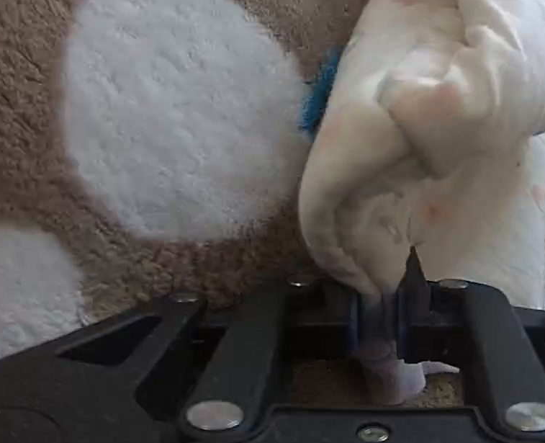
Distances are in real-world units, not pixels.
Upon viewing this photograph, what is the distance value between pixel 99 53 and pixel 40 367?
0.06 metres

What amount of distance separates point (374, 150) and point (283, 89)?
0.05m

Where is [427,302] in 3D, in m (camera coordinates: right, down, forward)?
(0.030, 0.017, 0.104)

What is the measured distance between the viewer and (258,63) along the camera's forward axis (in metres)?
0.14

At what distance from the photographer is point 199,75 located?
12.4cm

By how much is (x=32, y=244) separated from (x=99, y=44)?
44 mm

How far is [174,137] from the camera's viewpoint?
11.6cm

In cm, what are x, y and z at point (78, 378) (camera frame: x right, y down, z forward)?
(-2.9, 2.3, 7.3)

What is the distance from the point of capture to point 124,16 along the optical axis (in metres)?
0.11

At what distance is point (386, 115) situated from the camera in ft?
0.34

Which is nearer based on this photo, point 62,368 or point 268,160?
point 62,368

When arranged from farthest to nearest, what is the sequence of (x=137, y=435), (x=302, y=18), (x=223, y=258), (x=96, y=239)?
(x=302, y=18)
(x=223, y=258)
(x=96, y=239)
(x=137, y=435)

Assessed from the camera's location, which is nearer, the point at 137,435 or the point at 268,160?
the point at 137,435

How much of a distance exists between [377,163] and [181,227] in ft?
0.14

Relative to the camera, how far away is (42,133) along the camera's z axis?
9.5 cm

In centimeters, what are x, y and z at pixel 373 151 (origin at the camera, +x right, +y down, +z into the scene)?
(2.0, -1.4, 10.6)

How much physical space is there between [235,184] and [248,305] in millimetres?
37

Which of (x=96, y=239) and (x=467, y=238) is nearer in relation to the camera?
(x=96, y=239)

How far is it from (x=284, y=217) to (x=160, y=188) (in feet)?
0.12

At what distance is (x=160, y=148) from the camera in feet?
0.37

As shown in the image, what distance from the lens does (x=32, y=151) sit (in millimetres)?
93

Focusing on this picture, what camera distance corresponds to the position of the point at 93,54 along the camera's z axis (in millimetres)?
104

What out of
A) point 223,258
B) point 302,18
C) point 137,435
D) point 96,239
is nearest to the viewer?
point 137,435
